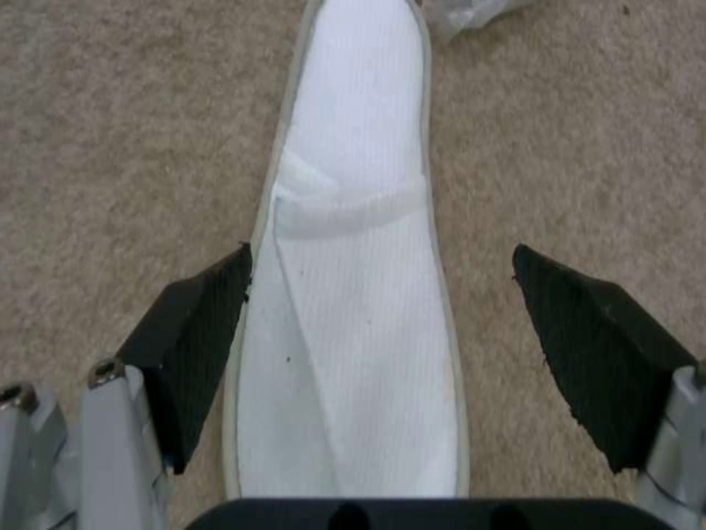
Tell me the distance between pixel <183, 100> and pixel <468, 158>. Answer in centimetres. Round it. About 18 centimetres.
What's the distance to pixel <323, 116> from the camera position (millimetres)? Around 193 millimetres.
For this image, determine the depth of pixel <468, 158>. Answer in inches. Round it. Maybe 9 inches.
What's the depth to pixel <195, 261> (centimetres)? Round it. Pixel <195, 261> sits about 18 centimetres away.
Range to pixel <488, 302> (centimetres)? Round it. Roughly 20 centimetres.
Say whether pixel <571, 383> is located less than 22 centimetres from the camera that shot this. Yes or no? Yes.
